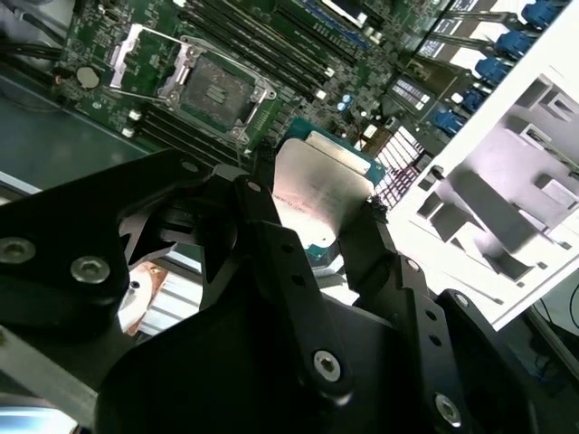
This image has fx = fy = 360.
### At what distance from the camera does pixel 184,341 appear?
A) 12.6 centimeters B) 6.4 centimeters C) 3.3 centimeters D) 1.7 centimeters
B

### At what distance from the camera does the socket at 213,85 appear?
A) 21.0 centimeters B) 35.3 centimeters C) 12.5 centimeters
B

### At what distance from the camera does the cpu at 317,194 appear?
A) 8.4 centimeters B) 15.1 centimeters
B

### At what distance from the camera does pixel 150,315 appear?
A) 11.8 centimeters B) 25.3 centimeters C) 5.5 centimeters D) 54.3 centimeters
D

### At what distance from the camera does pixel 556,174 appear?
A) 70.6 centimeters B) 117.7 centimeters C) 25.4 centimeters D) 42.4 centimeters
D

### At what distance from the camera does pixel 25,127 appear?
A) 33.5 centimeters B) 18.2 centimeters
A

